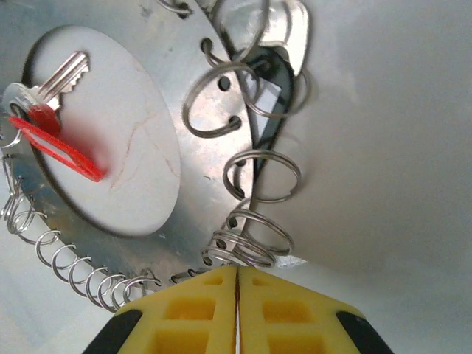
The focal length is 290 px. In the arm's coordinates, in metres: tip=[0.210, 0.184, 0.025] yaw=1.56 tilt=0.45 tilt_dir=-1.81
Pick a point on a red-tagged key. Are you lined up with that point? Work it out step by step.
Red-tagged key: at (40, 139)
Spot straight below the gripper: (250, 263)
Offset right in the picture ~ -0.096 m
Offset up in the picture ~ 0.036 m
Picture right, in the arm's axes = (cos(yaw), sin(yaw)) = (cos(1.56), sin(1.56)) = (0.011, 1.000)
Picture up, in the arm's axes = (-sin(yaw), cos(yaw)) = (-1.000, 0.011)
Move = offset right * picture right + offset up * picture up = -0.096 * (0.011, 1.000) + 0.036 * (-1.000, 0.011) = (-0.037, -0.096) m
Goal = tip + move = (0.210, 0.184) + (-0.037, -0.096) = (0.173, 0.088) m
Distance to move = sqrt((-0.037)**2 + (-0.096)**2) = 0.103 m
Lined up (within 0.02 m)? 0.103 >= 0.02, so no
